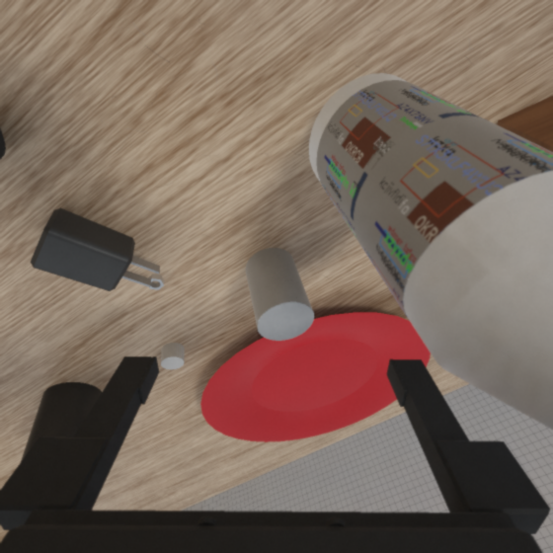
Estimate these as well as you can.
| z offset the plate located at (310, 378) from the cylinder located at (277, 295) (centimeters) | 15.9 |
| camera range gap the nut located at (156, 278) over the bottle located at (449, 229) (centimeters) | 12.9 |
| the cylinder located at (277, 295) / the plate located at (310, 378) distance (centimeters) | 19.0 |
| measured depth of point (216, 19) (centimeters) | 13.9 |
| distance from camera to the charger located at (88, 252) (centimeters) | 17.3 |
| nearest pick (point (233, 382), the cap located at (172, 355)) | cap located at (172, 355) |
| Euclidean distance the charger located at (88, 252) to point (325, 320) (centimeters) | 17.5 |
